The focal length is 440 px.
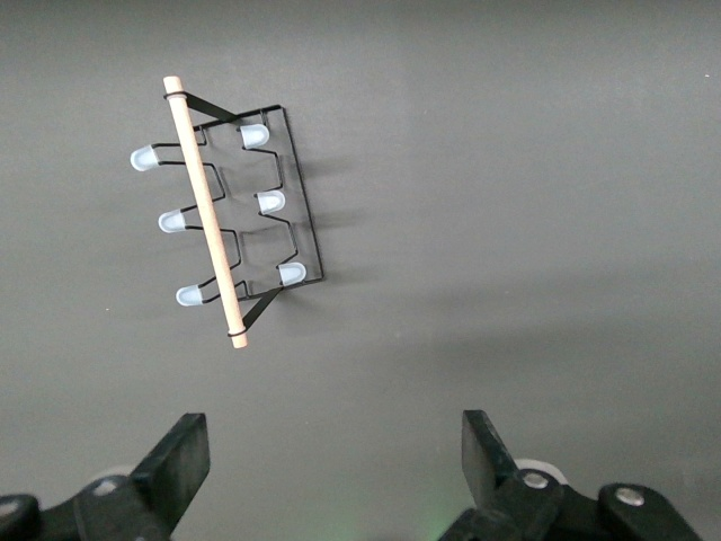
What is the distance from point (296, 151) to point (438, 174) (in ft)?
0.598

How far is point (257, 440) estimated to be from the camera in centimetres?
62.9

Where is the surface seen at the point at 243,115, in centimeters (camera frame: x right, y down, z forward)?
(-14.9, -19.9, 54.0)

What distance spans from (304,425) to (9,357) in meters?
0.425

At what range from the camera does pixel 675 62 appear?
52.7 centimetres

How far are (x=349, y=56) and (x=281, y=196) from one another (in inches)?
9.14

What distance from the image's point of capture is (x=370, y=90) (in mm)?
537

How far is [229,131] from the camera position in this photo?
54.9 centimetres

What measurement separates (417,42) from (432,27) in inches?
0.94

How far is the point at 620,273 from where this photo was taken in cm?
57.8

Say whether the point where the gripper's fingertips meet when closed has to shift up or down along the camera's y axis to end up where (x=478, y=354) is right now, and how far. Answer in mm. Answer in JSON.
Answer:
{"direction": "down", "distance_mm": 47}

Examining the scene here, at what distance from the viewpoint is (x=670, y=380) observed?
60.6 cm

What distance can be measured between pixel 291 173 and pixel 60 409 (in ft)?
1.567

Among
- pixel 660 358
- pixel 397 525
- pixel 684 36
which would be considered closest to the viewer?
pixel 684 36

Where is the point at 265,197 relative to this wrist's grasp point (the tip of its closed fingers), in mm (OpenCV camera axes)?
(-83, -136, 248)

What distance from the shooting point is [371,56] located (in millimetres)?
530

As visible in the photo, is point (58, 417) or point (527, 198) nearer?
point (527, 198)

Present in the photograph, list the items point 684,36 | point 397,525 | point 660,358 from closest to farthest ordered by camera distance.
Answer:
point 684,36, point 660,358, point 397,525

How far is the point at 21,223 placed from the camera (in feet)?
1.878

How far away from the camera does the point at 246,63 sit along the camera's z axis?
53.3cm

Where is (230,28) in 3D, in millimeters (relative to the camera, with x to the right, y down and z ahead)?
(-162, -299, 525)

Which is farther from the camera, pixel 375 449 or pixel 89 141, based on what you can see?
pixel 375 449

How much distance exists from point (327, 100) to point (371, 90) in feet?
0.183

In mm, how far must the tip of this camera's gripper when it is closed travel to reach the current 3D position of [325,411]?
476

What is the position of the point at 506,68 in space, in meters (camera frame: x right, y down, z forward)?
(0.174, -0.253, 0.530)

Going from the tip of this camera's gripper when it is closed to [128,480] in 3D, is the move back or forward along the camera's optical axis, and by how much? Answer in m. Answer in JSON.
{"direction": "back", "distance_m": 0.050}
